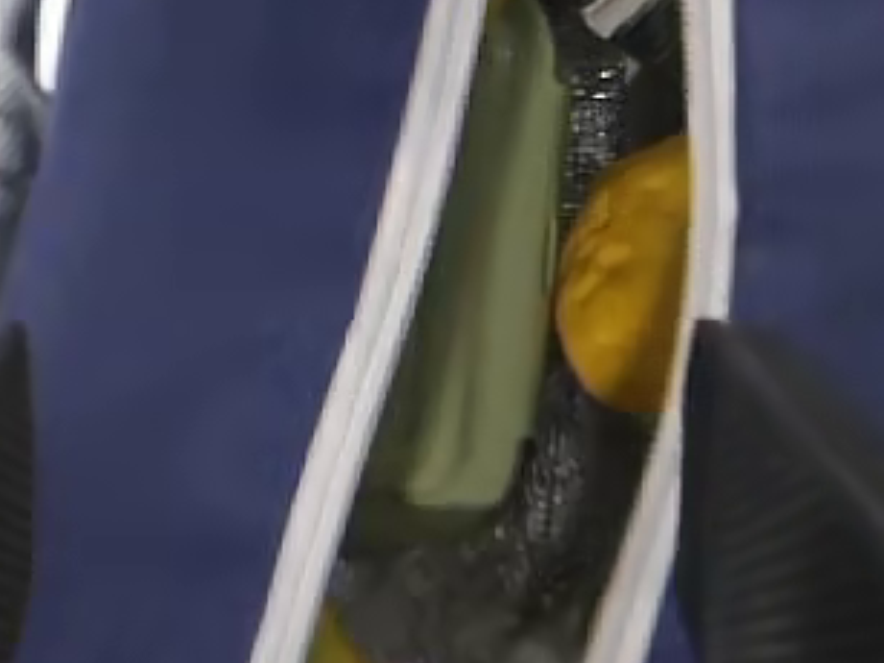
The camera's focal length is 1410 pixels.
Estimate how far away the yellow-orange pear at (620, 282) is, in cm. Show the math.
Real size ≈ 6.1 cm
Edges: (605, 406), (637, 151)
Apparent size = √((637 − 605)² + (406 − 151)²) = 257 px
Distance = focal length × real size ÷ apparent size = 1410 × 6.1 ÷ 257 = 33.5 cm
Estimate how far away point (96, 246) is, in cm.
20.1
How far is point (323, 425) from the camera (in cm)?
19.4
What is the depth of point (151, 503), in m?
0.195
